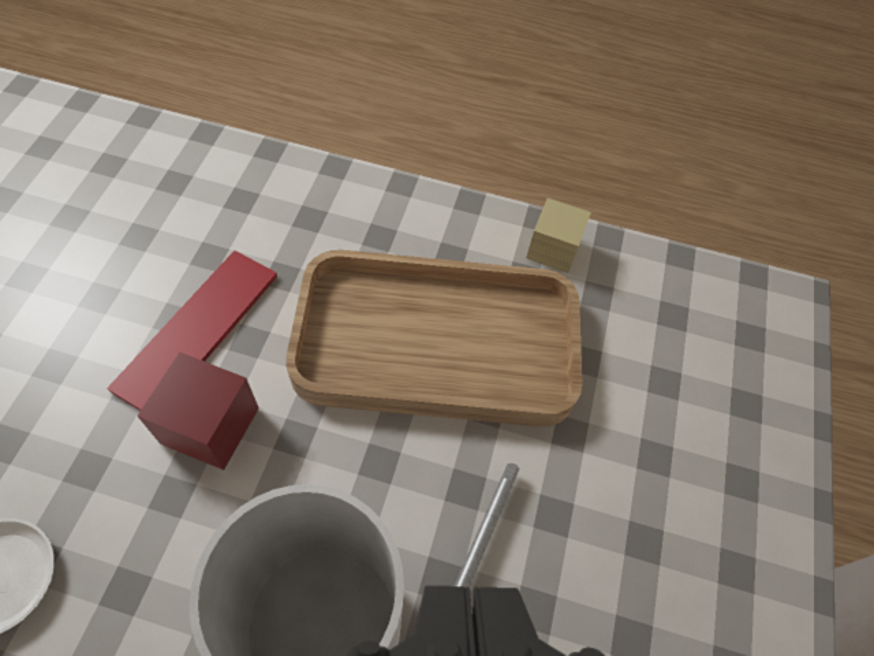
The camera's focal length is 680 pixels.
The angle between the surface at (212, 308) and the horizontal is 0 degrees.
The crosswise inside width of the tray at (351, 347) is 8.9 cm.
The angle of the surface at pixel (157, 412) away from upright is 90 degrees.
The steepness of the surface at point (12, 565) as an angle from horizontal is 0 degrees.
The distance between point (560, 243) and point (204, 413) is 23.6 cm.
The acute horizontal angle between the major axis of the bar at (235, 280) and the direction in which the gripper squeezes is 62 degrees.
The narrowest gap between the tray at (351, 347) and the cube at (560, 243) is 1.7 cm.
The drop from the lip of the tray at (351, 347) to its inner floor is 1.4 cm.
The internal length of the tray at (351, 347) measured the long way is 16.1 cm.
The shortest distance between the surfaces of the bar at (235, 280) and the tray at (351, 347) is 2.1 cm.
